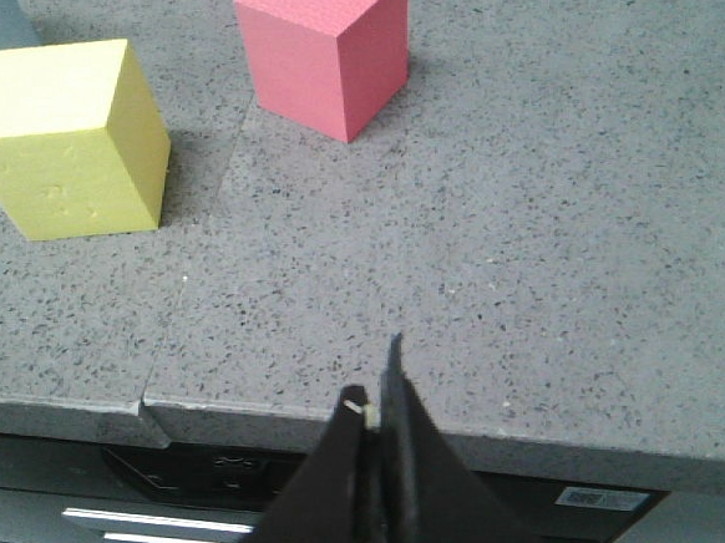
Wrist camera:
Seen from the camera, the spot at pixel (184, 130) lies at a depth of 32.9 cm.
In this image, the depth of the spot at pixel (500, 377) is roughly 23.4 cm.
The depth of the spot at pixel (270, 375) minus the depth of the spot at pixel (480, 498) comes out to 16.5 cm.
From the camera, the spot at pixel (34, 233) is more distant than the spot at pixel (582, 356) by 4.4 cm.
